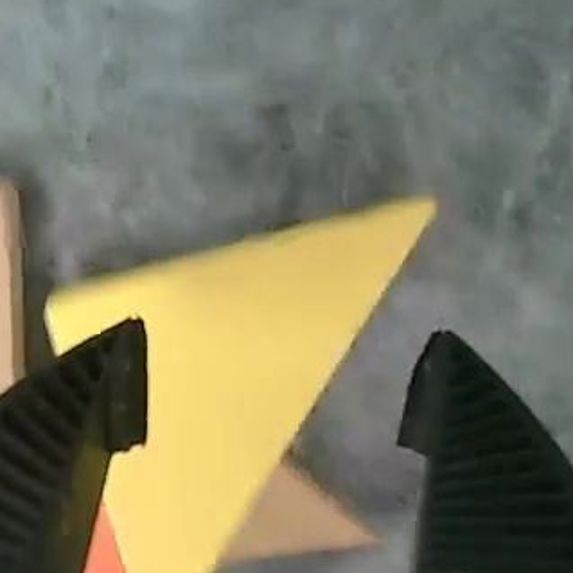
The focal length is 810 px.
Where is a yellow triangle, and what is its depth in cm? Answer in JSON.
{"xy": [252, 318], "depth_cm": 14.4}
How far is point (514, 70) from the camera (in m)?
0.144
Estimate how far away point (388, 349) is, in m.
0.159
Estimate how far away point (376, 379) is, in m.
0.161
